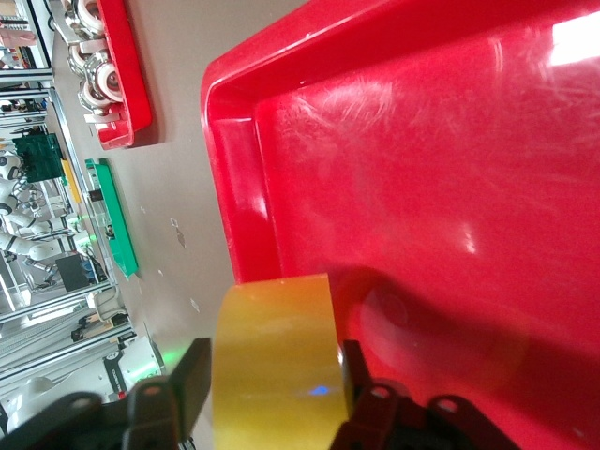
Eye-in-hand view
Query: Would you say the spot at <117, 156> or the spot at <411, 70> is farther from the camera?
Result: The spot at <117, 156>
Query: distance camera the spot at <139, 377>
Round it.
Result: About 112 cm
Query: Camera-to-spot at <434, 417> range? Round it.
Result: About 10 cm
Query: camera distance: the spot at <384, 27> less than the spot at <201, 172>? Yes or no?
Result: Yes
Query: I need the actual distance from the spot at <384, 27> to the spot at <201, 172>, not the on-screen one. Round it.
Result: About 28 cm
Query: depth from camera for the spot at <543, 101>
Round it.
Result: About 10 cm
Query: If you measured straight from the spot at <117, 156> to the spot at <434, 417> with a ruler, what would you get? Round it.
Result: About 79 cm
